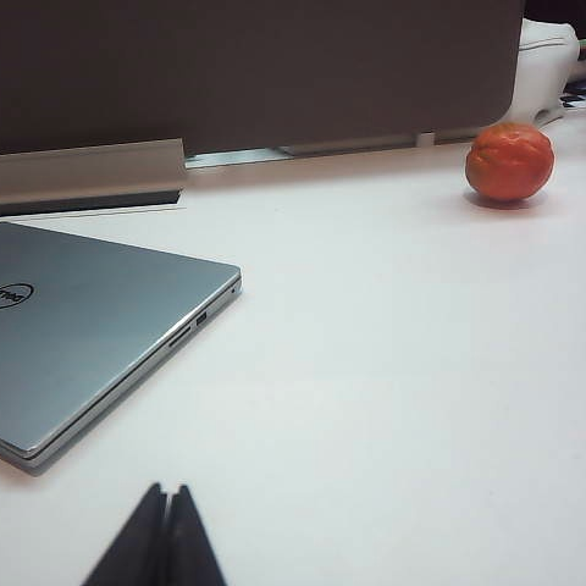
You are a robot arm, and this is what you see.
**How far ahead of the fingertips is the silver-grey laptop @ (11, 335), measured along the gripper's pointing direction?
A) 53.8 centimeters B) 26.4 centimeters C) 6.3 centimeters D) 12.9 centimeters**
B

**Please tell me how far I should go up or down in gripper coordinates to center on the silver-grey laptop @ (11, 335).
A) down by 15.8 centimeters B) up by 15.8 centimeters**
A

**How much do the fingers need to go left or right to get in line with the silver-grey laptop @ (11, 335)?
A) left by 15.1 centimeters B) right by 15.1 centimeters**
A

